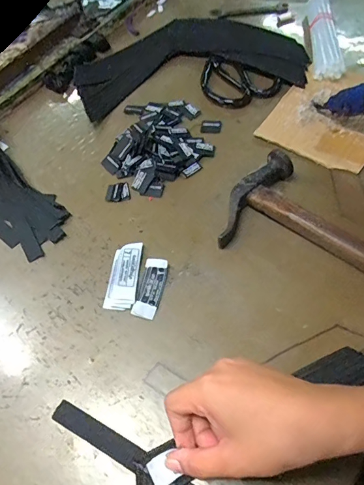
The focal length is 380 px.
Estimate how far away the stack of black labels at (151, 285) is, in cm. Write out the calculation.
Edges: (160, 258), (141, 318)
Actual span ≈ 6.0 cm
Span in the image = √((160 − 141)² + (318 − 258)²) = 63 px
Distance = focal length × actual span / span in the image = 380 × 6.0 / 63 = 36.2 cm
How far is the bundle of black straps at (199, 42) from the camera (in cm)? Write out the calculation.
Edges: (73, 82), (301, 45)
Actual span ≈ 32.5 cm
Span in the image = √((301 − 73)² + (82 − 45)²) = 231 px
Distance = focal length × actual span / span in the image = 380 × 32.5 / 231 = 53.5 cm
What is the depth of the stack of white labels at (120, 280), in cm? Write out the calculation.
Edges: (133, 242), (117, 310)
Actual span ≈ 6.7 cm
Span in the image = √((133 − 117)² + (310 − 242)²) = 70 px
Distance = focal length × actual span / span in the image = 380 × 6.7 / 70 = 36.4 cm
